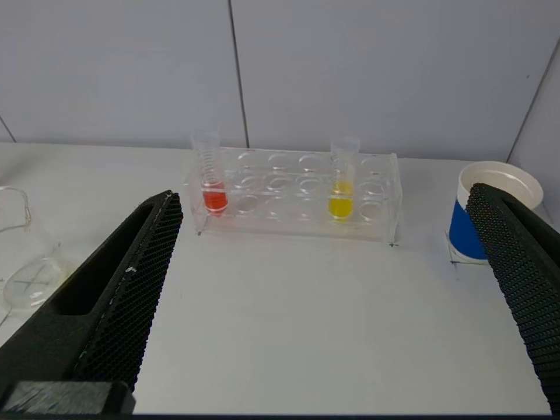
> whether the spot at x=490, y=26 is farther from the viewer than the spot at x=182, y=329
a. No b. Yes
b. Yes
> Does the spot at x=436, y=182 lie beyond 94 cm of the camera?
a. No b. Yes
a. No
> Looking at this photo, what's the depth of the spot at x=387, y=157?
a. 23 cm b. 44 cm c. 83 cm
b. 44 cm
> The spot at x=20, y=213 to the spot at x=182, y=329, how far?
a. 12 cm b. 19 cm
b. 19 cm
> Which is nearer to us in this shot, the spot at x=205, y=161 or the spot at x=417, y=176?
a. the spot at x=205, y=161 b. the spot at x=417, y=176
a. the spot at x=205, y=161
